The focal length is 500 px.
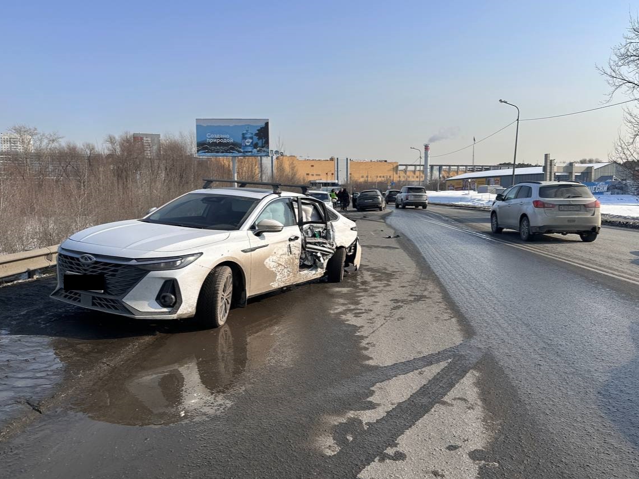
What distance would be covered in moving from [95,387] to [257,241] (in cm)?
271

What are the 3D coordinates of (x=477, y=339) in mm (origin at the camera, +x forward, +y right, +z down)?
(5529, 1746, 1106)

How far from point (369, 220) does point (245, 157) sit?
23.3 metres

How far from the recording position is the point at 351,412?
3.66 meters

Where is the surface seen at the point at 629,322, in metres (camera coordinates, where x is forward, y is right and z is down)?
(6.39, 3.96, 1.06)

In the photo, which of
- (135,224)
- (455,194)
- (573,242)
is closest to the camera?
(135,224)

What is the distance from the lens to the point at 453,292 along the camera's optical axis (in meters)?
8.05

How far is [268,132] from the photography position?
42977 mm

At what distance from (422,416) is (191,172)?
3259cm

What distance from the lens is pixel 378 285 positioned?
8680mm

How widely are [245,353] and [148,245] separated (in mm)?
1502

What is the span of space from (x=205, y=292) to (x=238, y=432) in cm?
228

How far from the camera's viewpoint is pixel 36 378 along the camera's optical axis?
4150 millimetres

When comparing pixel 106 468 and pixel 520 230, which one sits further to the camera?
pixel 520 230

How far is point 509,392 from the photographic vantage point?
162 inches

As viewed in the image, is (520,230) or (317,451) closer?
(317,451)

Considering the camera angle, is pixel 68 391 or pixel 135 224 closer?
pixel 68 391

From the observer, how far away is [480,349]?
5.17 m

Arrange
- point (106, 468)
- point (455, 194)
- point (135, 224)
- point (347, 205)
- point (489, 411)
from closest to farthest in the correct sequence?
point (106, 468) < point (489, 411) < point (135, 224) < point (347, 205) < point (455, 194)

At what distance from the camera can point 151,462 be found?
2.95 meters

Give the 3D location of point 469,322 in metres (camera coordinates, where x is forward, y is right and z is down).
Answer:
(6.25, 1.87, 1.04)

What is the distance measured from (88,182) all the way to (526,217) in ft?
45.3

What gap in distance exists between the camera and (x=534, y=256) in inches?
480
